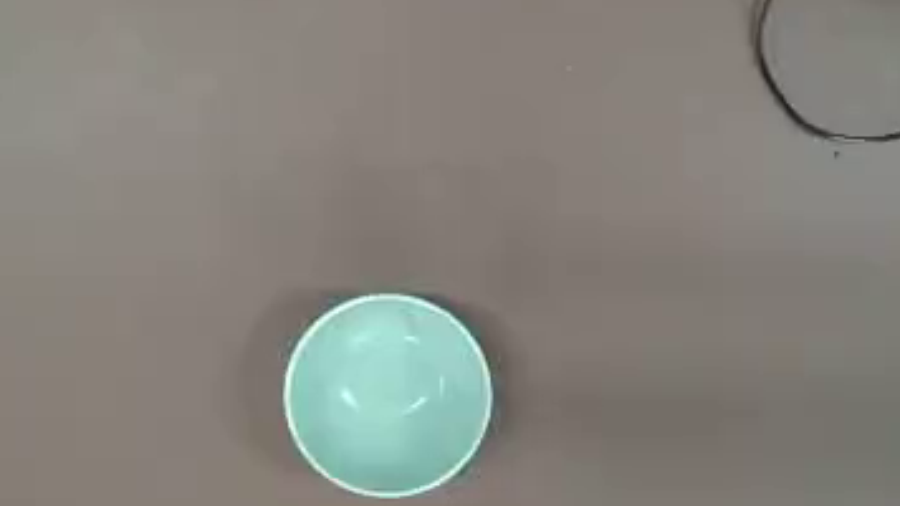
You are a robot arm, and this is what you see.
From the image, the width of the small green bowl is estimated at 5.0 inches.
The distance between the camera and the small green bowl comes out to 24.3 inches.
